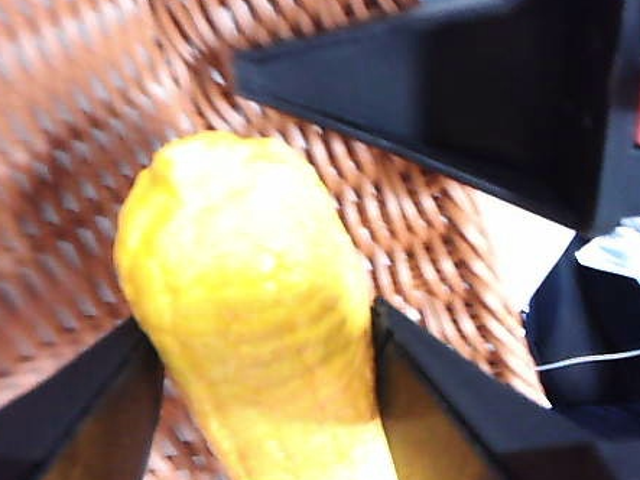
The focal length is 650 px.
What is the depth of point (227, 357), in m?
0.141
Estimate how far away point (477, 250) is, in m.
0.222
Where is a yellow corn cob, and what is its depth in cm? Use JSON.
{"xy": [250, 302], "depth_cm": 13.3}
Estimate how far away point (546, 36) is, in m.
0.170
